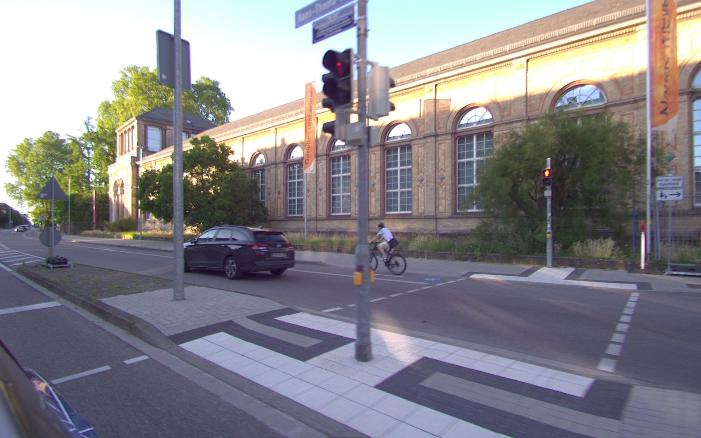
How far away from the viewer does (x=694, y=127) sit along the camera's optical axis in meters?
14.2

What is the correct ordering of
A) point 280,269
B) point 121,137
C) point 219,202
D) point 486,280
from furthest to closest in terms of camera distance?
point 121,137
point 219,202
point 486,280
point 280,269

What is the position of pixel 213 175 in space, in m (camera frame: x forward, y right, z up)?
(34.65, -12.55, 3.95)

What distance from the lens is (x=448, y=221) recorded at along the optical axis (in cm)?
2065

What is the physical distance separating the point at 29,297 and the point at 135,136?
51749 millimetres

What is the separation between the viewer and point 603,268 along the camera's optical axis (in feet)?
36.9

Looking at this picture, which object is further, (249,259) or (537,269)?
(537,269)

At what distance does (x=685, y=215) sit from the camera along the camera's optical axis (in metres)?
14.2

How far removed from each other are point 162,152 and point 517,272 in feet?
164

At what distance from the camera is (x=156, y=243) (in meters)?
30.1

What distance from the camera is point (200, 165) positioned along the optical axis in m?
28.8

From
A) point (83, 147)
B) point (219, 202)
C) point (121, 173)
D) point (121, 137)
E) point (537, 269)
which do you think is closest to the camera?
point (537, 269)

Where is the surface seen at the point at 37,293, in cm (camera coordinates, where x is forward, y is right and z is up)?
(804, -681, -162)

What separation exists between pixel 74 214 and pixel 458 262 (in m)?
64.6

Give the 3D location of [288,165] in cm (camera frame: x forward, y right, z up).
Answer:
(3001, -461, 420)

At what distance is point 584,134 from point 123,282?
1399cm

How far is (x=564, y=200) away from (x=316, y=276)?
10.2 m

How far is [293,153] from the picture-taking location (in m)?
29.9

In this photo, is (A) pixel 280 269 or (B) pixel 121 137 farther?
(B) pixel 121 137

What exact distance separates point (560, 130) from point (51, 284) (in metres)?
14.9

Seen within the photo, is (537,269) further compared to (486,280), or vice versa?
(537,269)

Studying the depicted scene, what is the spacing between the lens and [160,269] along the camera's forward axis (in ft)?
41.5

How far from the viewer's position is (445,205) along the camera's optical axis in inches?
819
